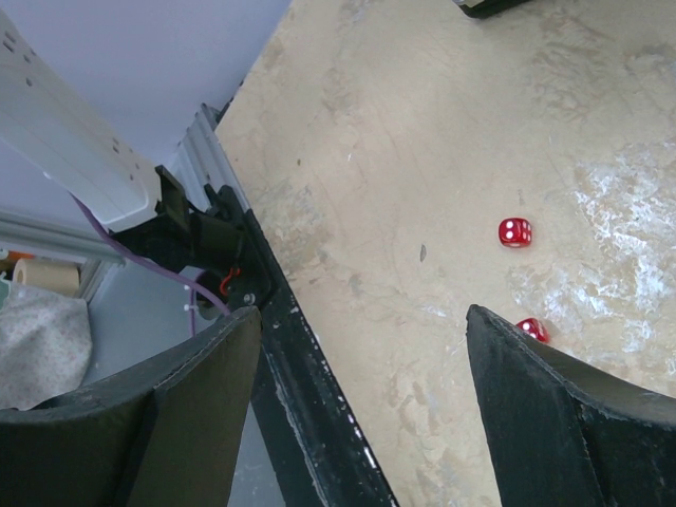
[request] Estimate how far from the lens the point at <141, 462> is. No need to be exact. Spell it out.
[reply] seventy-one millimetres
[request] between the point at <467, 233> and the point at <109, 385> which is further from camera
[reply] the point at <467, 233>
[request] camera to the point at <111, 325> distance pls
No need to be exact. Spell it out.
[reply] eight hundred twenty-five millimetres
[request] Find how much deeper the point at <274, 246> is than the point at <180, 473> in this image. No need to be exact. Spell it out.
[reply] four hundred forty-nine millimetres
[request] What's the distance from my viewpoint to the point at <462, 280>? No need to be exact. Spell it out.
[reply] three hundred forty-nine millimetres
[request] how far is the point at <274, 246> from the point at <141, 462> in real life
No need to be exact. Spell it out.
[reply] four hundred sixty-eight millimetres
